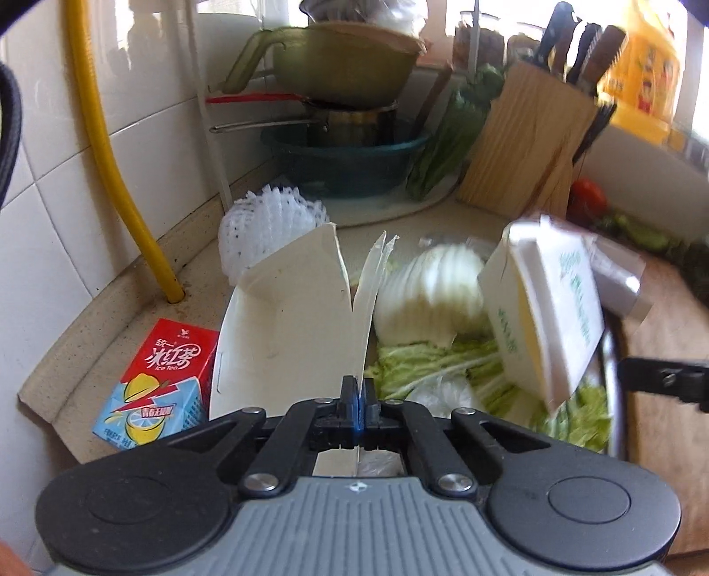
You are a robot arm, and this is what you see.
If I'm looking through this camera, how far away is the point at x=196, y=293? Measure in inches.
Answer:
In camera coordinates, the point at x=196, y=293 has a depth of 11.7 in.
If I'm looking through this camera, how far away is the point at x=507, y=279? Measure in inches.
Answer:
In camera coordinates, the point at x=507, y=279 has a depth of 6.4 in.
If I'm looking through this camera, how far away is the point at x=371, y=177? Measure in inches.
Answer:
In camera coordinates, the point at x=371, y=177 has a depth of 14.4 in.
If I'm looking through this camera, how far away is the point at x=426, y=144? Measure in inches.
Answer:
In camera coordinates, the point at x=426, y=144 has a depth of 13.8 in.
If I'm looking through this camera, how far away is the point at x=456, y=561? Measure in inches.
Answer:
In camera coordinates, the point at x=456, y=561 has a depth of 1.4 in.
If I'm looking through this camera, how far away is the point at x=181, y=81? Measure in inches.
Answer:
In camera coordinates, the point at x=181, y=81 has a depth of 9.5 in.
